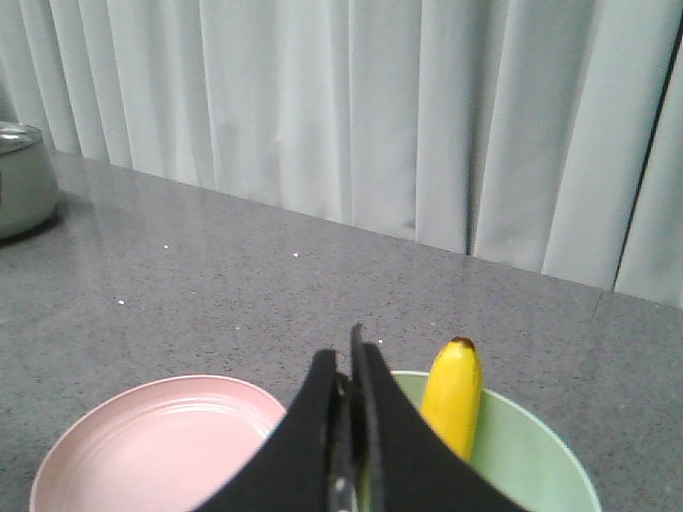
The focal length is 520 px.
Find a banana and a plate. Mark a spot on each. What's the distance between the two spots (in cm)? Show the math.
Banana: at (449, 410), depth ≈ 34.5 cm
Plate: at (162, 445), depth ≈ 45.5 cm
Offset in the image plane ≈ 23.3 cm
Depth offset = 45.5 - 34.5 = 11.0 cm
Distance = √(offset in the image plane² + depth offset²) = √(23.3² + 11.0²) = 25.8 cm
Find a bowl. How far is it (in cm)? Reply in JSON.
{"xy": [520, 456], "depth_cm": 35.7}
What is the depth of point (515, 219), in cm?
73.1
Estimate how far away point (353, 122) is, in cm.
79.8
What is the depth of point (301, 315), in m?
0.648
